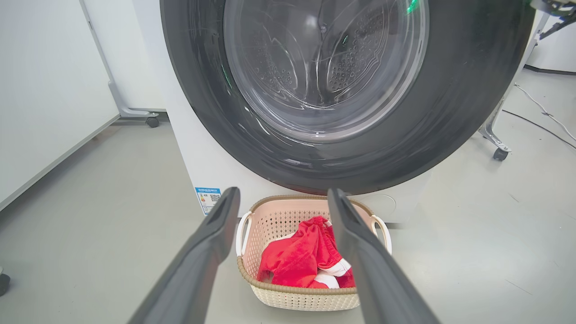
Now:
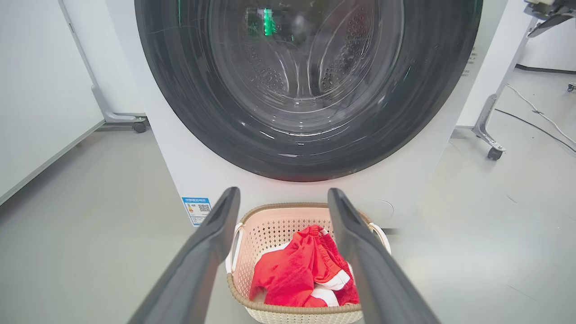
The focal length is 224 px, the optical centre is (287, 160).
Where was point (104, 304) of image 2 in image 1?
[121, 285]
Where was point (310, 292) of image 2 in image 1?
[314, 277]
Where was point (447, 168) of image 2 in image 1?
[452, 167]
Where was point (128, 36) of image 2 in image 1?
[151, 36]
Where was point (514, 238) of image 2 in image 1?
[515, 236]
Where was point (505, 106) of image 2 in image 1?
[513, 108]
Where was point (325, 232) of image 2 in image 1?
[329, 224]
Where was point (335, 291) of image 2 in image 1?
[337, 277]
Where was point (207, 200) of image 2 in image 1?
[218, 190]
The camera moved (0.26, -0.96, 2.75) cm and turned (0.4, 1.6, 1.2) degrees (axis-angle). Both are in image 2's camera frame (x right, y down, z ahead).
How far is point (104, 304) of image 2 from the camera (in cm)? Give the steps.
Match in image 1: (121, 285)
Lens distortion: too large to triangulate
Depth ≈ 45.4 cm
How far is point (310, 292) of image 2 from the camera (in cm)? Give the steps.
Match in image 1: (314, 277)
Lens distortion: small
With the camera's turn undone = (314, 277) rotated by (-0.4, -1.6, -1.2) degrees = (310, 278)
Parallax in y = 278 - 292 = -14 px
Pixels from centre = 278 - 160 = 118 px
Depth = (focal length * move down - pixels from centre * move ahead) / parallax = (224 * (-0.96) - 118 * 2.75) / (-14) = (-215.04 - 324.5) / (-14) = -539.54 / (-14) = 38.5 cm
